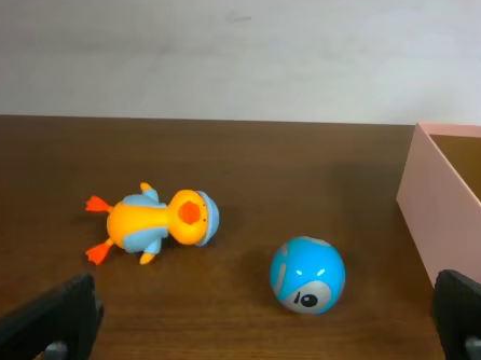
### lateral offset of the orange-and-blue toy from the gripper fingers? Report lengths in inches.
left 4.4

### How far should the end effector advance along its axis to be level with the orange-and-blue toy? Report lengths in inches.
7.4

